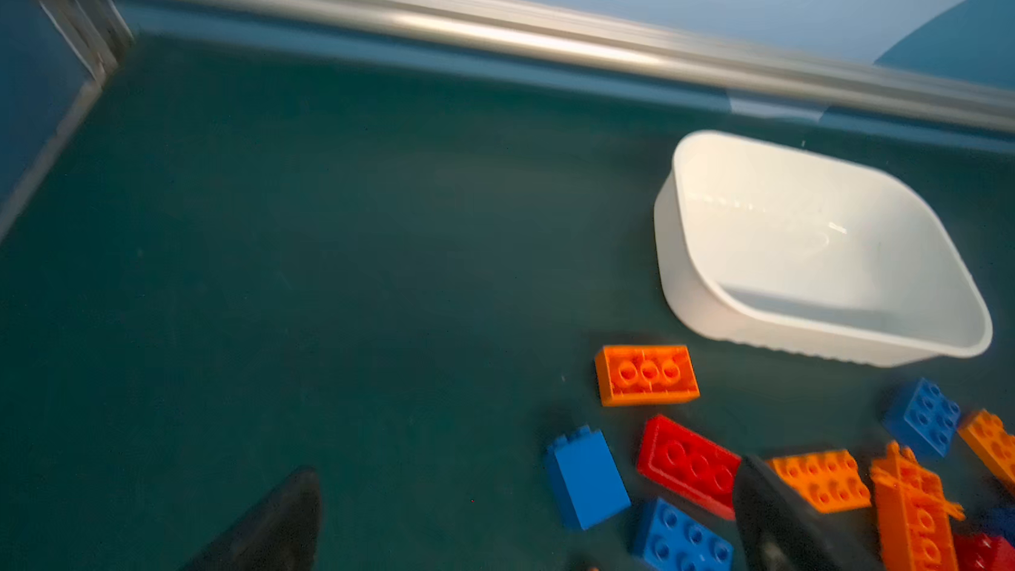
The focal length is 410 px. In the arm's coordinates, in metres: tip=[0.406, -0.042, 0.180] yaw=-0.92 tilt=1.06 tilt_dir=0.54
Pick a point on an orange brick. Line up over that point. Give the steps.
Orange brick: pixel (643, 375)
Going straight down, the gripper lands at: (463, 507)
Gap right in the image ≈ 0.117 m
Gap up in the image ≈ 0.072 m
Image right, in the arm's axes = (cos(yaw), sin(yaw)) = (cos(-0.92), sin(-0.92)) = (0.606, -0.796)
Image up, in the arm's axes = (-sin(yaw), cos(yaw)) = (0.796, 0.606)
Move = gap right × image right + gap up × image up = 0.117 × (0.606, -0.796) + 0.072 × (0.796, 0.606) = (0.128, -0.050) m
Goal = tip + move = (0.406, -0.042) + (0.128, -0.050) = (0.534, -0.092) m
Length of the move = √(0.128² + (-0.050)²) = 0.137 m
Already lined up (within 0.02 m)? 0.137 ≥ 0.02, so no
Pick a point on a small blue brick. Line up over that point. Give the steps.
Small blue brick: pixel (922, 420)
Going straight down, the gripper lands at: (463, 507)
Gap right in the image ≈ 0.329 m
Gap up in the image ≈ 0.050 m
Image right, in the arm's axes = (cos(yaw), sin(yaw)) = (cos(-0.92), sin(-0.92)) = (0.606, -0.796)
Image up, in the arm's axes = (-sin(yaw), cos(yaw)) = (0.796, 0.606)
Move = gap right × image right + gap up × image up = 0.329 × (0.606, -0.796) + 0.050 × (0.796, 0.606) = (0.239, -0.232) m
Goal = tip + move = (0.406, -0.042) + (0.239, -0.232) = (0.645, -0.274) m
Length of the move = √(0.239² + (-0.232)²) = 0.333 m
Already lined up (within 0.02 m)? 0.333 ≥ 0.02, so no
